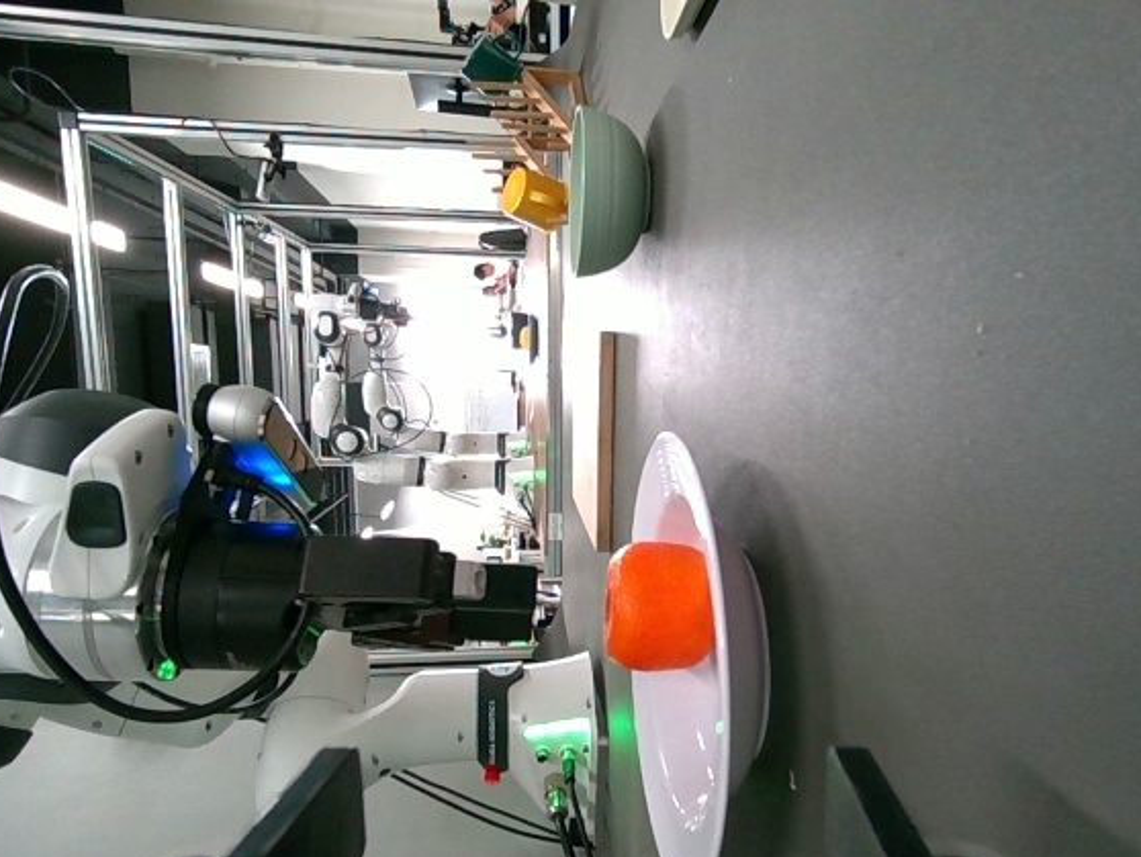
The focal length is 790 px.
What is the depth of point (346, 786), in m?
0.143
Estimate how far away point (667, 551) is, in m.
0.374
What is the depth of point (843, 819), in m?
0.135
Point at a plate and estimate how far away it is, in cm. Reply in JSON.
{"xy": [700, 716], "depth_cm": 41.5}
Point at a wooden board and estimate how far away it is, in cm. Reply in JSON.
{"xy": [591, 408], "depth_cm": 89.0}
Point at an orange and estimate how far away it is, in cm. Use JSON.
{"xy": [659, 628], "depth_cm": 35.5}
